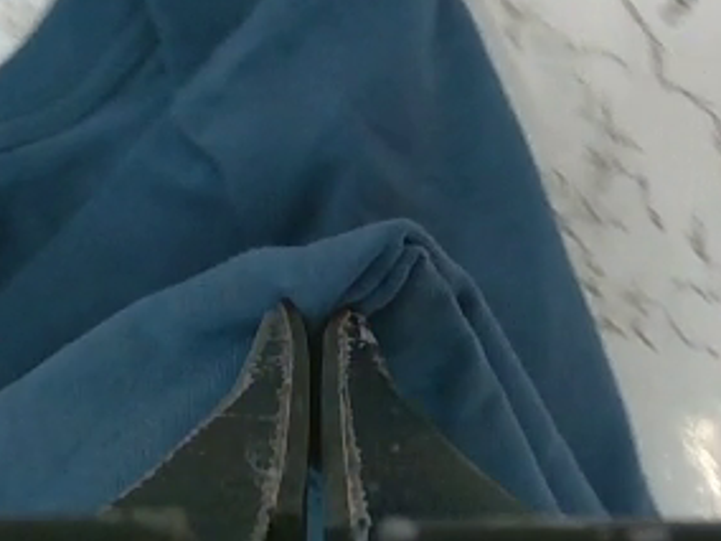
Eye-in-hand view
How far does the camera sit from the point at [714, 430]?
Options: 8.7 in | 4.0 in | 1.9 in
8.7 in
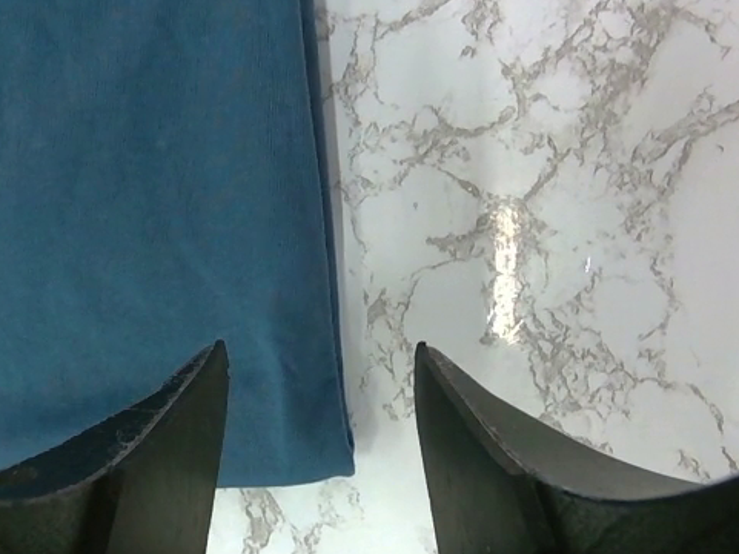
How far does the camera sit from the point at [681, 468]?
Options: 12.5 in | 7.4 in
7.4 in
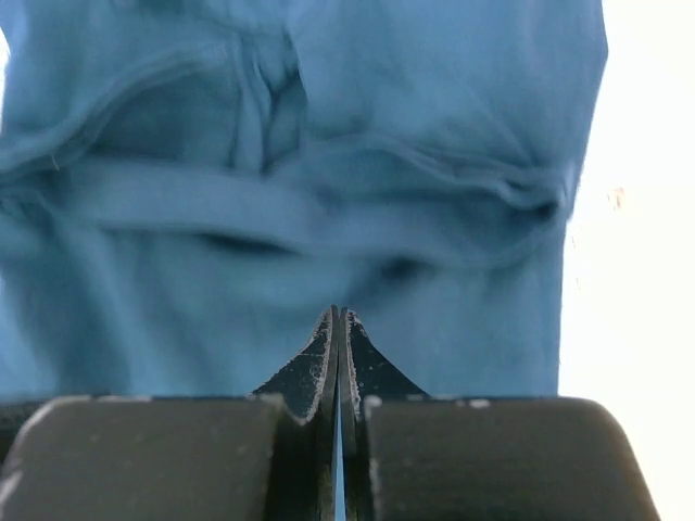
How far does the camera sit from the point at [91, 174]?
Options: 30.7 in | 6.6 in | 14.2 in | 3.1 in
6.6 in
